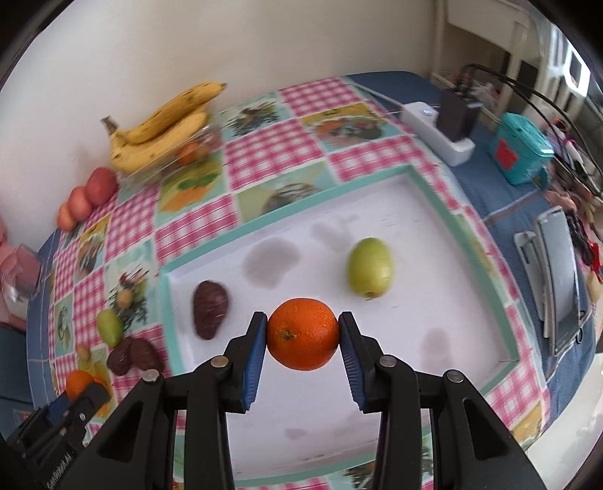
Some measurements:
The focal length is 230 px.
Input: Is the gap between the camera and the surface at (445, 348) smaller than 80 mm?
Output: Nope.
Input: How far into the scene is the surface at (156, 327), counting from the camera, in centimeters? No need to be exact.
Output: About 22 cm.
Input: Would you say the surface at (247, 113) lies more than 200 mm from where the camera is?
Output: Yep.
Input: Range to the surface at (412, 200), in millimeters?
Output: About 227 mm.
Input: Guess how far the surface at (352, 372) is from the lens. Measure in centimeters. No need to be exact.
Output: About 8 cm.
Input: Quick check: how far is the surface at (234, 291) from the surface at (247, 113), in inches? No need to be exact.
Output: About 13 in.
